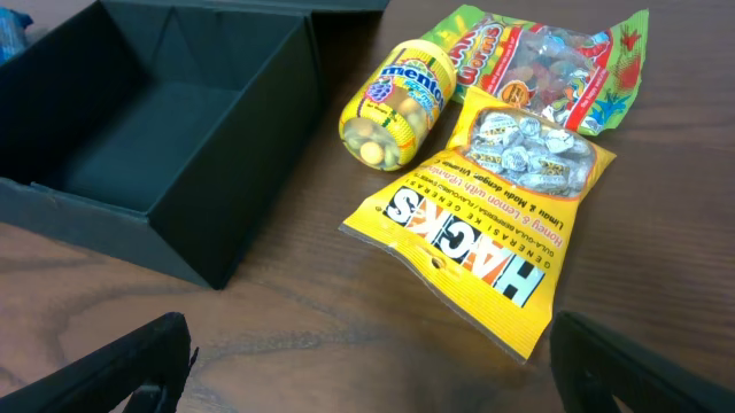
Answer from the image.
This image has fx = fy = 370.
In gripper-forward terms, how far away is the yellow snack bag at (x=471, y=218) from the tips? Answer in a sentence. Only counting the approach direction, the yellow snack bag at (x=471, y=218) is forward of the fingertip plane by 4.1 inches.
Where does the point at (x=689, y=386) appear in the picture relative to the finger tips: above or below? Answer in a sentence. The point at (x=689, y=386) appears below the finger tips in the picture.
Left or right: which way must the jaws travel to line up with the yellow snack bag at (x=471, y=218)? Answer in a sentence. In the photo, the yellow snack bag at (x=471, y=218) is found to the right of the gripper.
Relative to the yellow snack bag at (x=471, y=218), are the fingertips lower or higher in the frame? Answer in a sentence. The fingertips are lower in the frame.
